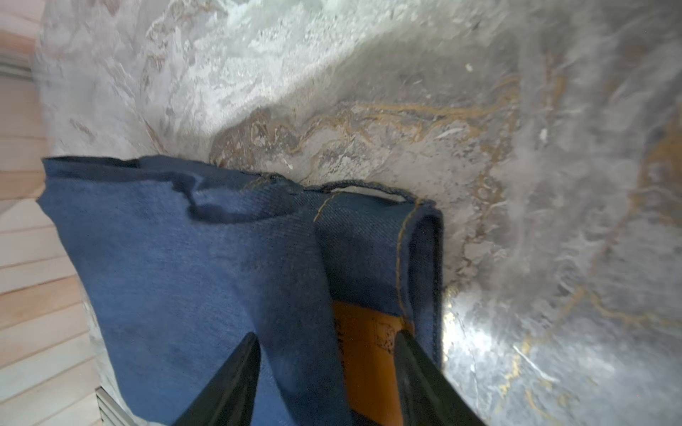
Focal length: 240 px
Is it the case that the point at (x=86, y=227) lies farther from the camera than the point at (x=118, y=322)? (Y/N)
N
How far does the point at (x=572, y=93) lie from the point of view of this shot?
8.3 centimeters or so.
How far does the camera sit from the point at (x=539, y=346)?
That's 9.7 centimeters.
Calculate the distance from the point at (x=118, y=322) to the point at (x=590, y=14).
It's about 32.7 centimeters.
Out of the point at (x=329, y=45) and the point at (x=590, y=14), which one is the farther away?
My answer is the point at (x=329, y=45).
